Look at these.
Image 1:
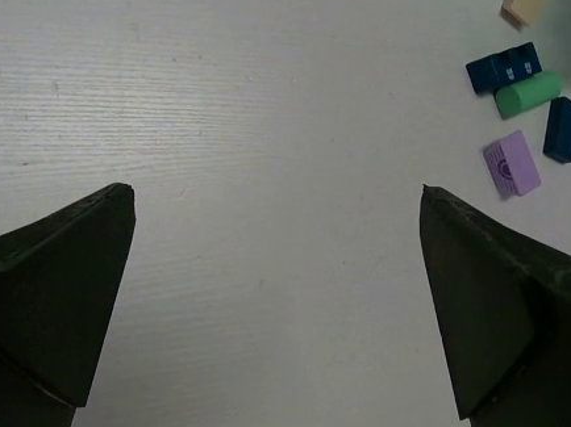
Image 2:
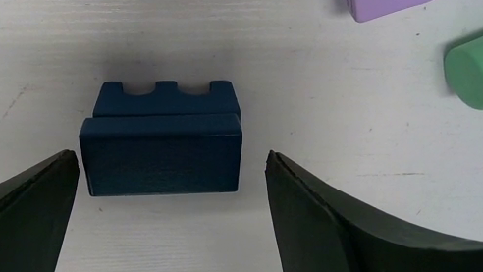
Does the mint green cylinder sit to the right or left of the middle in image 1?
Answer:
right
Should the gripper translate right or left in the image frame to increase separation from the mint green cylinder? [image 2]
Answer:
left
